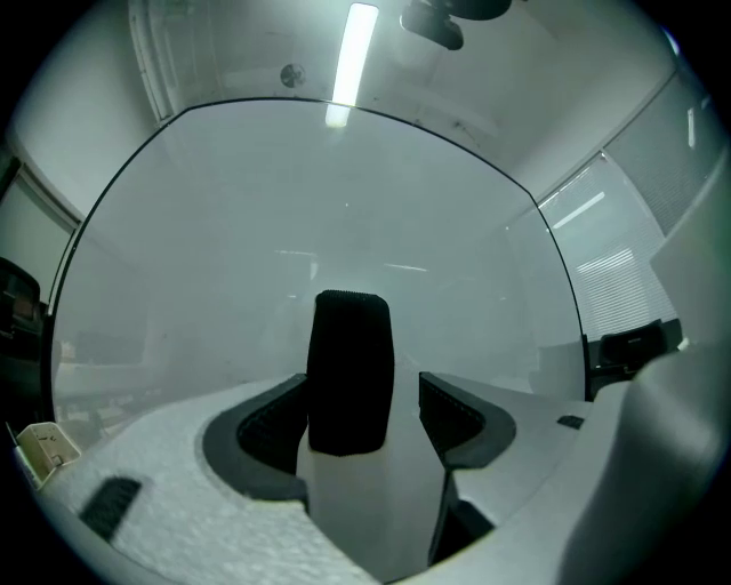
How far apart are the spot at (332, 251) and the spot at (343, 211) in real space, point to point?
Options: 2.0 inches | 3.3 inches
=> 2.0 inches
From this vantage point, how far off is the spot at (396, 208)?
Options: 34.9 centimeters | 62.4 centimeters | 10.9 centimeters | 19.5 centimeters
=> 19.5 centimeters
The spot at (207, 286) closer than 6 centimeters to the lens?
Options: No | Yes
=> No
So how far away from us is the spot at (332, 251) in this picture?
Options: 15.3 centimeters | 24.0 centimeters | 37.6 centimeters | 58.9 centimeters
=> 15.3 centimeters
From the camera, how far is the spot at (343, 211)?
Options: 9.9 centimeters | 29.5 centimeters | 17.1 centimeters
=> 17.1 centimeters
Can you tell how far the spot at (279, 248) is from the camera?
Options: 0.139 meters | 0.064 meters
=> 0.139 meters
